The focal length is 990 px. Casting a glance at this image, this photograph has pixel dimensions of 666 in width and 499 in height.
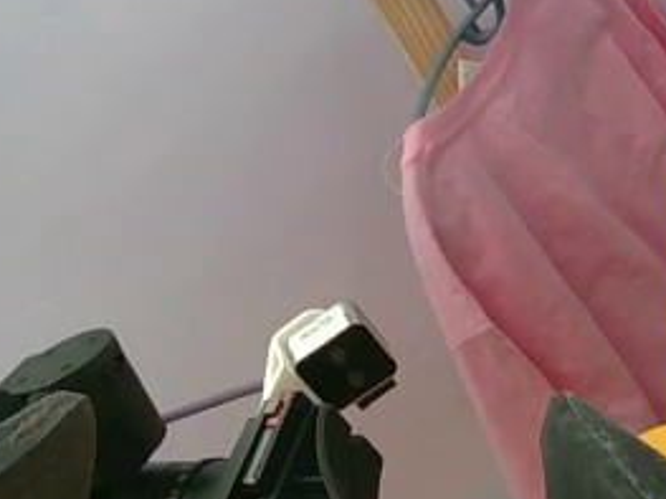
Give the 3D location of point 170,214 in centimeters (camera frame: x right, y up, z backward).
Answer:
(-15.1, 3.3, -93.3)

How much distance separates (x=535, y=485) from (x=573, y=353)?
0.326ft

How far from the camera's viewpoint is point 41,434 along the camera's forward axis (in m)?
0.125

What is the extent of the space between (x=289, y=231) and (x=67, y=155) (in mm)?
218

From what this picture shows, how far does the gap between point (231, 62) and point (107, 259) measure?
0.712 feet

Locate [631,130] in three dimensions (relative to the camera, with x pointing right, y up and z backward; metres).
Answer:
(0.253, 0.100, -0.832)

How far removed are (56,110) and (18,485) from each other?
824 millimetres

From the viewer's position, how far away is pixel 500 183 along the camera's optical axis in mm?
711

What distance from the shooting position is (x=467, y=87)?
0.712 meters

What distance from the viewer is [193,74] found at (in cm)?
91.8

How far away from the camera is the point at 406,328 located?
0.999 meters

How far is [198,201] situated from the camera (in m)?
0.937

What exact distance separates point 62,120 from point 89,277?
0.146 metres

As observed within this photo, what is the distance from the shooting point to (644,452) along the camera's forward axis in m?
0.115

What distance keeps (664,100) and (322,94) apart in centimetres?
31.2

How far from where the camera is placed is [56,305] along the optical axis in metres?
0.925

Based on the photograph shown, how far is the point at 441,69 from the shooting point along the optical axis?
2.321 feet

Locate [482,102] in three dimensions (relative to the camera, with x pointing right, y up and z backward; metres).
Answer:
(0.108, 0.106, -0.715)
